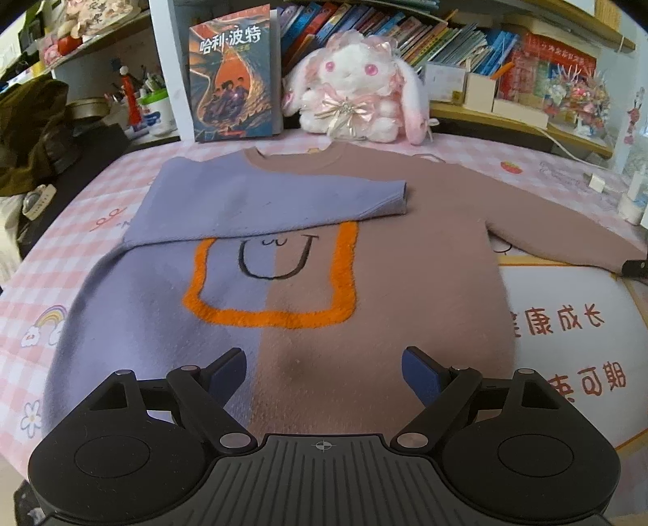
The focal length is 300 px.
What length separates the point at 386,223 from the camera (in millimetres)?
271

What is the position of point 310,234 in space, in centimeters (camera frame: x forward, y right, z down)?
(26.3, -1.2, -3.9)

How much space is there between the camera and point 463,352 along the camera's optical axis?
183 millimetres

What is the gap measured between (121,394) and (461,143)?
538 mm

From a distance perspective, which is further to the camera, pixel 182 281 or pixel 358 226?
pixel 358 226

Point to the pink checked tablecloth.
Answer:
(52, 283)

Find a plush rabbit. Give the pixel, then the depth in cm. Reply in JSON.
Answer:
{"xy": [356, 97], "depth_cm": 38.3}

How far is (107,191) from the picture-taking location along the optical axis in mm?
406

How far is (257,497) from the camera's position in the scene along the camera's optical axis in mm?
43

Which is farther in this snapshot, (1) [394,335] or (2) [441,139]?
(2) [441,139]

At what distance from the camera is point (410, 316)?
20.6 centimetres

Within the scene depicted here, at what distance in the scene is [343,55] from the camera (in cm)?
34.6

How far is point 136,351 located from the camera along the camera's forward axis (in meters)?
0.19

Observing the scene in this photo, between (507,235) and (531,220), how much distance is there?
0.214ft

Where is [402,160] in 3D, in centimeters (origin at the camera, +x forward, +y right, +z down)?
(35.7, 9.9, -15.1)

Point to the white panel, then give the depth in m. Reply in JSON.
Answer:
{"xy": [567, 335], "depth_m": 0.189}

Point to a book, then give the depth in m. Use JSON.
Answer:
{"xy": [235, 76], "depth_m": 0.396}

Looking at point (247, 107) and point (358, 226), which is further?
point (247, 107)

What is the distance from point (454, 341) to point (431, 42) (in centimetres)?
54.8

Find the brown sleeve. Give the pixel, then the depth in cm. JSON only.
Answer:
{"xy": [538, 218], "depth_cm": 28.3}

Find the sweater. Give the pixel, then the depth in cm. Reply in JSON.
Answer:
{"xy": [307, 258], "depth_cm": 24.6}

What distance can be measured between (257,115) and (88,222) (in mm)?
313

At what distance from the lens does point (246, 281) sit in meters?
0.23
